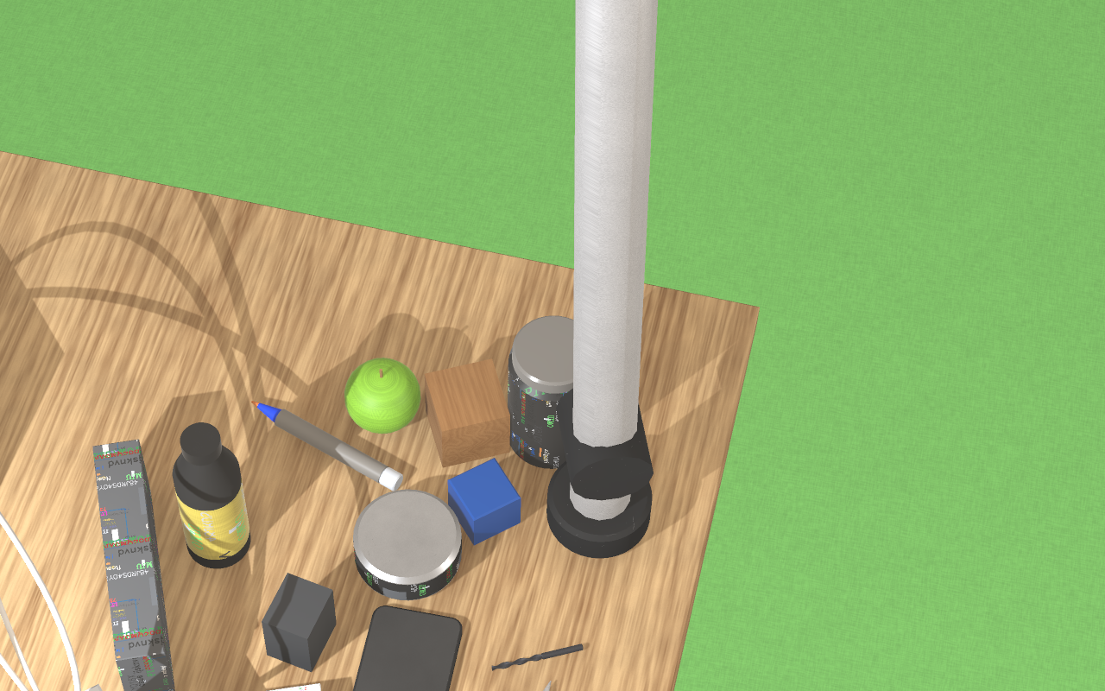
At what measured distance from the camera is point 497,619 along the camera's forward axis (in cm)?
190.3

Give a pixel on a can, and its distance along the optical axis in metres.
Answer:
(407,544), 1.898 metres

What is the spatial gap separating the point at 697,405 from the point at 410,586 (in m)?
0.299

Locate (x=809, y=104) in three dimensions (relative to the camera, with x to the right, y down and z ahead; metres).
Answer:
(0.331, -0.309, 3.129)

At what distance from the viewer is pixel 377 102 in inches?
122.55

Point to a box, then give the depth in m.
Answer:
(133, 568), 1.824 m

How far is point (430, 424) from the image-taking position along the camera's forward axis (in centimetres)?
199.6

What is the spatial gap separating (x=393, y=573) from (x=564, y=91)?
4.436 ft

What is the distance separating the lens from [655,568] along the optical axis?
6.337ft

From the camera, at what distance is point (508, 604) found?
1.911m

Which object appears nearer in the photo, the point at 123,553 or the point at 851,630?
the point at 123,553

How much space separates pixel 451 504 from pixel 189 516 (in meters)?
0.215

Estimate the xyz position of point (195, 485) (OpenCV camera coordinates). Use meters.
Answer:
(-0.268, 0.105, 1.824)

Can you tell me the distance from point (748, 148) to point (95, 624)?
4.650 ft

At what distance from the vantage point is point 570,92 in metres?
3.130

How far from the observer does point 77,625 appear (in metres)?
1.891

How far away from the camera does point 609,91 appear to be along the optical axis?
1472mm

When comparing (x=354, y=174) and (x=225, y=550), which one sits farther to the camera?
(x=354, y=174)

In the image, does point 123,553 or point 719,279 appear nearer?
point 123,553
